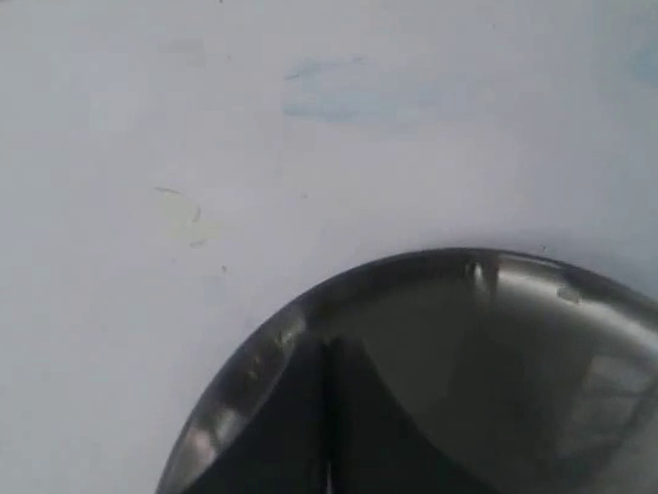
Depth of the surface at (x=283, y=335) from the viewer?
[A] 91.1 centimetres [B] 49.2 centimetres [C] 26.6 centimetres
Answer:
C
Depth of the surface at (x=501, y=325) from the viewer?
[A] 12.8 centimetres [B] 27.6 centimetres [C] 128.7 centimetres [D] 59.6 centimetres
Answer:
B
Taking the surface at (x=89, y=406) as the reference, how far behind it is the surface at (x=325, y=81) in depth?
[A] 11.9 centimetres [B] 7.7 centimetres
Answer:
A
